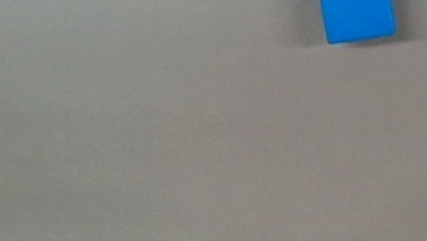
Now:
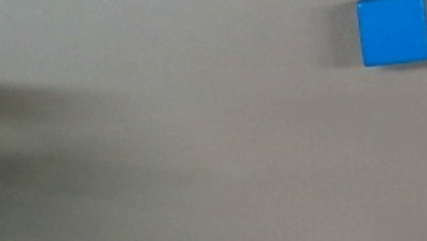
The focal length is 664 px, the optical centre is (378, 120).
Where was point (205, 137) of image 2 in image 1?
[171, 123]
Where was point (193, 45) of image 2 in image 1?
[153, 28]
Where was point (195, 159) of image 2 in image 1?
[162, 146]
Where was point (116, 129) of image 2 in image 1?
[80, 117]
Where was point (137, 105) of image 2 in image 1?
[99, 92]
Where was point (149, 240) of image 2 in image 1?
[120, 229]
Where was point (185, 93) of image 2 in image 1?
[148, 78]
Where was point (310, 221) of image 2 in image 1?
[282, 204]
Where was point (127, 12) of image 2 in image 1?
out of view
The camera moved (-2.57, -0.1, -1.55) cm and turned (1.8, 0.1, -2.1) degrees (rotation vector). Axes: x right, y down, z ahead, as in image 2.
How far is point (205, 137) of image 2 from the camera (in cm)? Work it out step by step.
Match in image 1: (171, 123)
Lens distortion: small
Without the rotation = (171, 123) rotated by (-1.8, -0.1, 2.1) degrees = (169, 136)
Disparity in x = 169 - 205 = -36 px
Pixels from centre = 169 - 378 = -209 px
Depth = (focal length * move right - pixels from centre * move ahead) / disparity = (664 * (-2.57) - (-209) * (-1.55)) / (-36) = (-1706.48 - 323.95) / (-36) = -2030.43 / (-36) = 56.4 cm
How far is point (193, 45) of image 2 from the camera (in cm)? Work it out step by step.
Match in image 1: (153, 28)
Lens distortion: small
Without the rotation = (153, 28) rotated by (-1.8, -0.1, 2.1) degrees = (156, 41)
Disparity in x = 156 - 193 = -37 px
Pixels from centre = 156 - 378 = -222 px
Depth = (focal length * move right - pixels from centre * move ahead) / disparity = (664 * (-2.57) - (-222) * (-1.55)) / (-37) = (-1706.48 - 344.1) / (-37) = -2050.58 / (-37) = 55.4 cm
